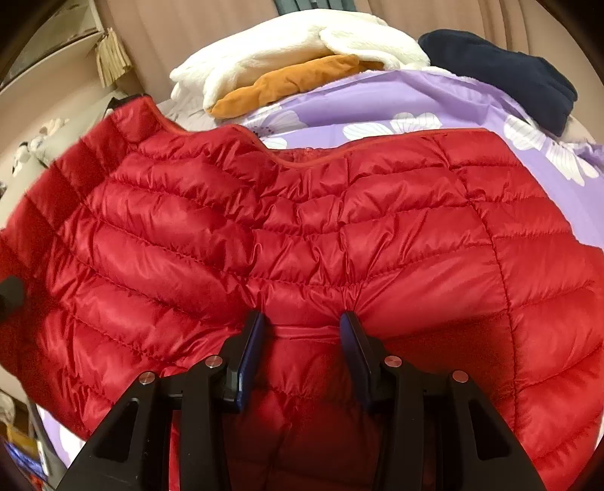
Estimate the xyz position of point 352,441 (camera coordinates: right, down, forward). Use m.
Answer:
(0.019, 0.071, 0.069)

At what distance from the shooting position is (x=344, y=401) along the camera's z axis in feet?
0.276

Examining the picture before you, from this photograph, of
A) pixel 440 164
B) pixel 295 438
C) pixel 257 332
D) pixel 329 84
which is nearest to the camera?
pixel 295 438

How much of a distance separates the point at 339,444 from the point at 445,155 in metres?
0.171

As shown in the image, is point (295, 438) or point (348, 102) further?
point (348, 102)

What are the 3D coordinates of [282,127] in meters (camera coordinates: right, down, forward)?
(-0.037, -0.231, 0.358)

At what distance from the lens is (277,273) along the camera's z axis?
0.123 metres

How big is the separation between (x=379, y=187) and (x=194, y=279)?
0.365 ft

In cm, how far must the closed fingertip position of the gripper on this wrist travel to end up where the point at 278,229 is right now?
5.7

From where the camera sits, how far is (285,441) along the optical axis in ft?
0.242

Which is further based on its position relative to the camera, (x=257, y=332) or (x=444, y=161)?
(x=444, y=161)

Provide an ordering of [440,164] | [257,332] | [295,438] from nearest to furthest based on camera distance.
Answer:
[295,438]
[257,332]
[440,164]

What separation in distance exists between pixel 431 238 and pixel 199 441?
124 mm

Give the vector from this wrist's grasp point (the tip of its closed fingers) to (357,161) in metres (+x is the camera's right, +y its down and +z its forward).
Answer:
(0.034, -0.101, 0.011)

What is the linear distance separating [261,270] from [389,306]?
6.8cm

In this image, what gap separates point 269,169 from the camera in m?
0.145

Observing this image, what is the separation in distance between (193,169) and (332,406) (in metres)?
0.144

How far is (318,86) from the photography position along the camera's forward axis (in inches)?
12.09

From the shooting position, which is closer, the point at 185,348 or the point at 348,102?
the point at 185,348

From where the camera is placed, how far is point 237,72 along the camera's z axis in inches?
12.24

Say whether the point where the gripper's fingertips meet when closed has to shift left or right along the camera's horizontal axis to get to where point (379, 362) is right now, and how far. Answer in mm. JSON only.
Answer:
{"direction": "right", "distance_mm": 26}

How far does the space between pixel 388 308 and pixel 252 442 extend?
0.276 ft

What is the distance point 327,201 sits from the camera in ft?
0.441

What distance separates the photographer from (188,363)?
0.319 feet

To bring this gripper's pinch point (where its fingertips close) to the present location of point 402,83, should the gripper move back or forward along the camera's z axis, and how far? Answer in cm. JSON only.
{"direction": "forward", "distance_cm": 13.0}

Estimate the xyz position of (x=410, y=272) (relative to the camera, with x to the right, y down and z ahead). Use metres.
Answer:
(0.051, 0.006, 0.102)

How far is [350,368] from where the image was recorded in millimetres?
86
